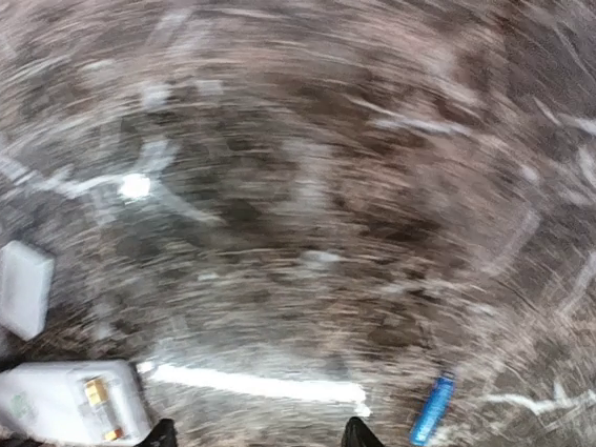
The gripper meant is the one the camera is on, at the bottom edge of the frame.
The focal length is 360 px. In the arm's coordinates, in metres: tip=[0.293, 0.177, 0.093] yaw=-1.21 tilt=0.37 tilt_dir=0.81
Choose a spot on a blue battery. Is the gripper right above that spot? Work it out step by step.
Blue battery: at (428, 421)
Spot straight below the gripper: (288, 337)
Offset right in the picture ≈ 0.079 m
Offset up in the picture ≈ -0.047 m
Picture right, in the arm's axes = (cos(yaw), sin(yaw)) = (cos(-1.21), sin(-1.21)) = (0.353, -0.936)
Picture up, in the arm's axes = (-sin(yaw), cos(yaw)) = (0.936, 0.353)
Move = offset right · picture right + offset up · picture up = 0.079 · (0.353, -0.936) + (-0.047) · (0.936, 0.353) = (-0.016, -0.091) m
Target = tip + move = (0.293, 0.177) + (-0.016, -0.091) = (0.277, 0.086) m
Distance to move = √((-0.016)² + (-0.091)²) = 0.092 m
Lined up (within 0.02 m)? 0.092 ≥ 0.02, so no
